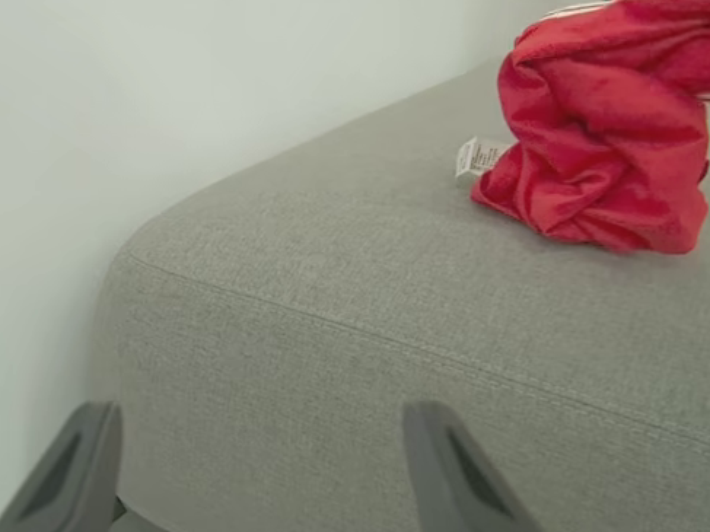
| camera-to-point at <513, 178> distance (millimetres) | 492 |
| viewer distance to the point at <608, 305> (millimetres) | 414 |
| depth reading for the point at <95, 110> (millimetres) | 554 |
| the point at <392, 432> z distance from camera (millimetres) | 409 |
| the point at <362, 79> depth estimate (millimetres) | 907 |
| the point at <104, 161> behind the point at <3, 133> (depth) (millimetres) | 87 |
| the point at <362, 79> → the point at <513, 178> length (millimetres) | 459 |
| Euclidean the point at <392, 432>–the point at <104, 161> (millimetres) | 333 |
